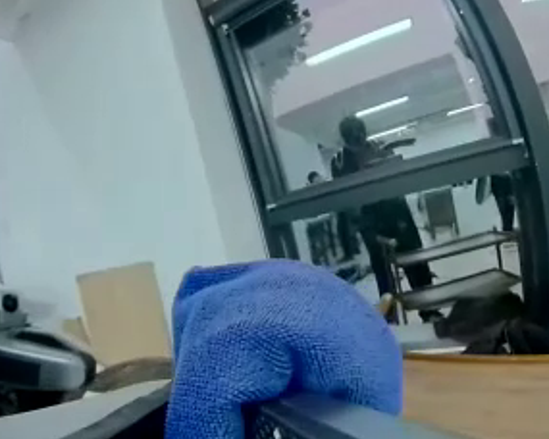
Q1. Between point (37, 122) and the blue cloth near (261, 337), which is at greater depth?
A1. Point (37, 122) is farther.

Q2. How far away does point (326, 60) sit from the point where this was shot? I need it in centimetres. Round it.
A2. I'd say 99 centimetres.

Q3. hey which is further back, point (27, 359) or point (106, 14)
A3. Point (106, 14), by depth.

